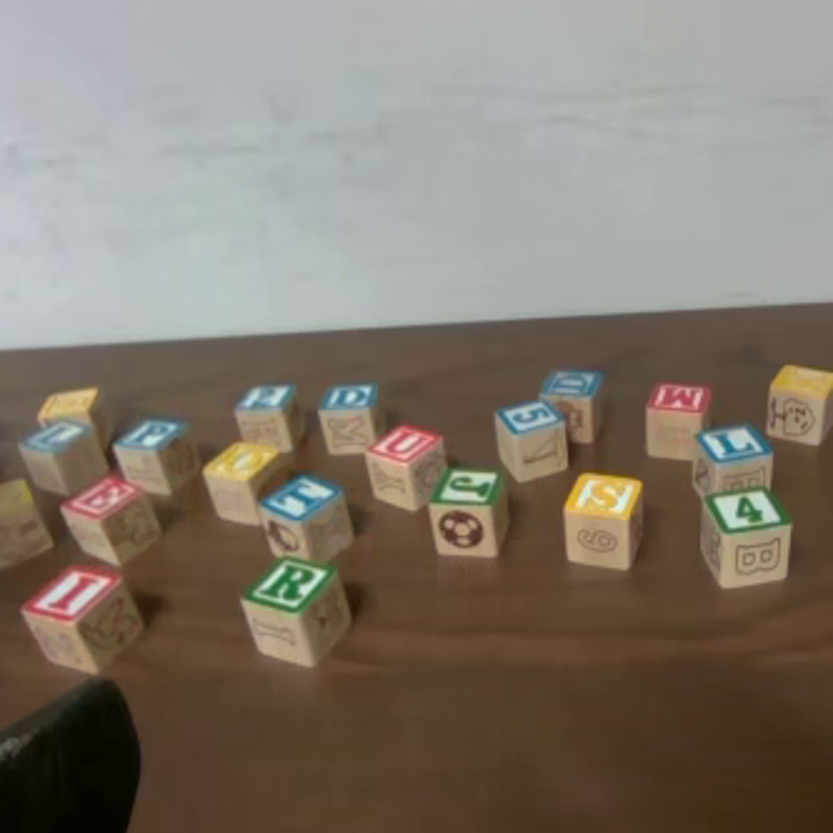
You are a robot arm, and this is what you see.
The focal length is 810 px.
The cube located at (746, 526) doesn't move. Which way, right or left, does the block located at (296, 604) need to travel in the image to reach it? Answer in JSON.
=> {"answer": "right"}
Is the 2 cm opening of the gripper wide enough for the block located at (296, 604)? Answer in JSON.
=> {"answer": false}
